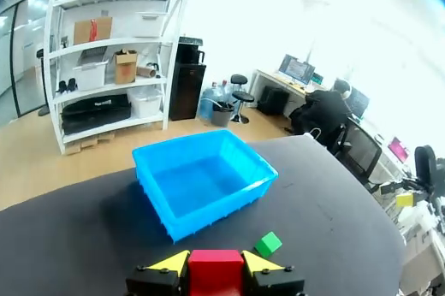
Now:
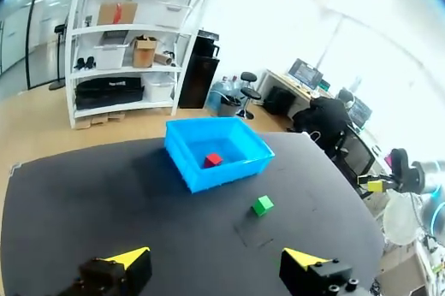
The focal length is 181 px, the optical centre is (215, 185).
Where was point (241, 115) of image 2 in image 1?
[236, 120]
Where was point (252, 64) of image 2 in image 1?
[240, 66]
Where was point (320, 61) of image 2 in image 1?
[309, 53]
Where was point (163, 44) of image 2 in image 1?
[145, 56]
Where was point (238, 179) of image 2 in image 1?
[234, 210]
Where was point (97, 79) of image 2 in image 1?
[82, 101]
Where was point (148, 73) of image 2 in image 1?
[133, 88]
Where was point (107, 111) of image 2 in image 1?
[95, 133]
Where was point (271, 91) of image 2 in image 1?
[264, 91]
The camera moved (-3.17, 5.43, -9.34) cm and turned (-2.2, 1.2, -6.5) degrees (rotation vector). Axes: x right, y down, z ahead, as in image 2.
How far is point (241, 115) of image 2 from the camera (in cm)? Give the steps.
Match in image 1: (236, 120)
Lens distortion: too large to triangulate
Depth by eye: about 235.1 cm
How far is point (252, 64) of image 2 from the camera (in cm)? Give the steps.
Match in image 1: (240, 66)
Lens distortion: too large to triangulate
Depth by eye: about 212.1 cm
